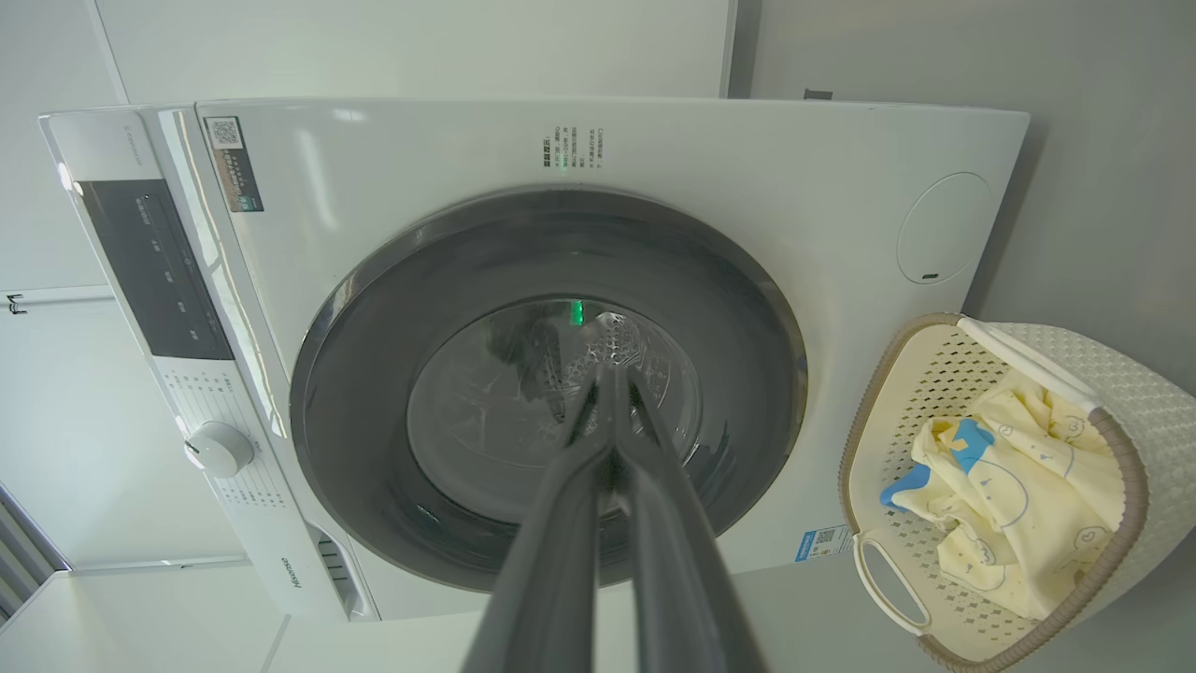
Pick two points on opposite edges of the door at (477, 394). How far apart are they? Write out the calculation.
Physical size ~ 39.6 cm
Opposite edges: (296, 439), (793, 318)
Size in pixels = sqrt((793 - 296)**2 + (439 - 318)**2) = 512 px
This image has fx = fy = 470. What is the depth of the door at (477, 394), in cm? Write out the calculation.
Depth = focal length * physical size / size in pixels = 470 * 39.6 / 512 = 36.4 cm
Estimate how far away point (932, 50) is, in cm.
50.2
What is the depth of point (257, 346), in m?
0.352
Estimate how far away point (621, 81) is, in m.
0.852
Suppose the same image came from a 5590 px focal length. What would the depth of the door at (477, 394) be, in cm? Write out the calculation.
Depth = focal length * physical size / size in pixels = 5590 * 39.6 / 512 = 432.4 cm
